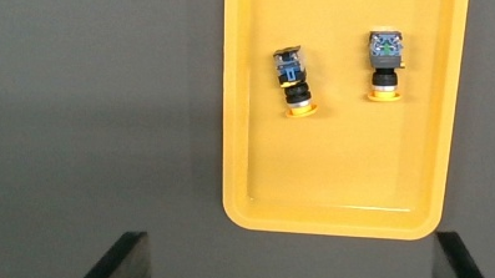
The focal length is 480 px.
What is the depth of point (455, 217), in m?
0.610
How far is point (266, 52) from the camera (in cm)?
57.1
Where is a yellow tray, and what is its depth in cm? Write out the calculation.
Position in the image: (358, 167)
Edge pixels: (224, 88), (456, 102)
Span in pixels = sqrt((456 - 224)^2 + (102 - 88)^2) = 232 px
True span ≈ 26.6 cm
Distance from the camera = focal length * true span / span in pixels = 480 * 26.6 / 232 = 55.0 cm
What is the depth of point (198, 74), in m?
0.582
